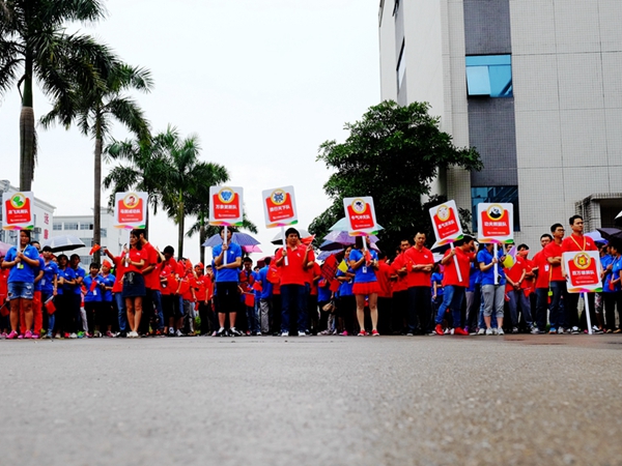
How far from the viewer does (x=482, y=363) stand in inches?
229

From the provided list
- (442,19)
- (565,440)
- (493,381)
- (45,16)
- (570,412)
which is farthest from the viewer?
(442,19)

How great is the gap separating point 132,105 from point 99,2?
10.2 meters

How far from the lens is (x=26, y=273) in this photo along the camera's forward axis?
14749mm

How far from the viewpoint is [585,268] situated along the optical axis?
1470 cm

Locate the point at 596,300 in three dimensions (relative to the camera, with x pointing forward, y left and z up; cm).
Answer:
(1793, -605, -144)

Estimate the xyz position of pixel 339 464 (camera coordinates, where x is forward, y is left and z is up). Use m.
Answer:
(2.19, -0.07, -0.60)

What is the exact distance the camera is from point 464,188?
28.9 meters

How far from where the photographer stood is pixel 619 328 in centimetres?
1558

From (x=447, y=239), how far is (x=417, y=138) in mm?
12963

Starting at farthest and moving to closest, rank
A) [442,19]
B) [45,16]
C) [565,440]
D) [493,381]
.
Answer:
[442,19], [45,16], [493,381], [565,440]

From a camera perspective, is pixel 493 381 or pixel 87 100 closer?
pixel 493 381

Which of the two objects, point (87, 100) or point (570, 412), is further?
point (87, 100)

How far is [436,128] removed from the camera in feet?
93.0

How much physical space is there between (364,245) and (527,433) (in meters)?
12.3

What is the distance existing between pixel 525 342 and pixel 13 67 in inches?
808

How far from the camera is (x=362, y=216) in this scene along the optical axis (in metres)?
15.5

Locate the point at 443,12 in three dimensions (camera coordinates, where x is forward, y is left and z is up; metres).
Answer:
(29.31, -4.59, 7.66)

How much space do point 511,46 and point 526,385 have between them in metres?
26.8

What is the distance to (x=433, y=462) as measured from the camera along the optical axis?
2206mm

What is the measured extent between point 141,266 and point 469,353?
884 cm

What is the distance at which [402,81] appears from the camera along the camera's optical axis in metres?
41.7

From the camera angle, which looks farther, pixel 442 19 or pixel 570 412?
pixel 442 19
